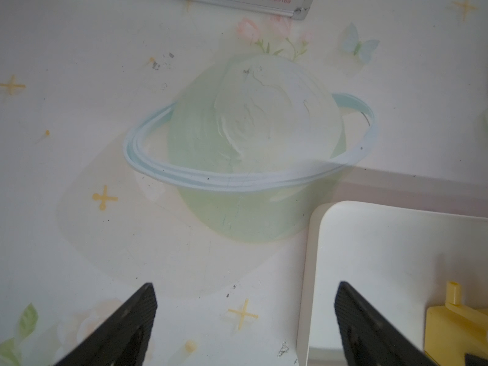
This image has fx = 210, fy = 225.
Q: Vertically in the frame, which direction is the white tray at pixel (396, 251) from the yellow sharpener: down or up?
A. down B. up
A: B.
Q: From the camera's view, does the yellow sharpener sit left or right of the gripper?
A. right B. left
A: A.
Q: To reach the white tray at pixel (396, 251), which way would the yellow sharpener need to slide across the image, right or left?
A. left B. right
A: A.
